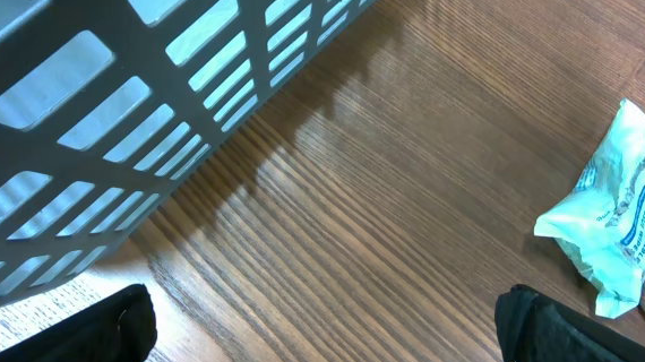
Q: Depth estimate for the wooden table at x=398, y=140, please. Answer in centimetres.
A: Somewhere near 25 centimetres.
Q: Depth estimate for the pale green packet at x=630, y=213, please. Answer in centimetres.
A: Depth: 21 centimetres.
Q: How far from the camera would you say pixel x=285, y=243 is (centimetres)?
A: It's 24 centimetres away.
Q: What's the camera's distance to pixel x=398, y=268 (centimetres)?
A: That's 24 centimetres.
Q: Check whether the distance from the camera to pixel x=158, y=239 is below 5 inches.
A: No
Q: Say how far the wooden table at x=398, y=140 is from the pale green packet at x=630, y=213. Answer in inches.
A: approx 6 inches
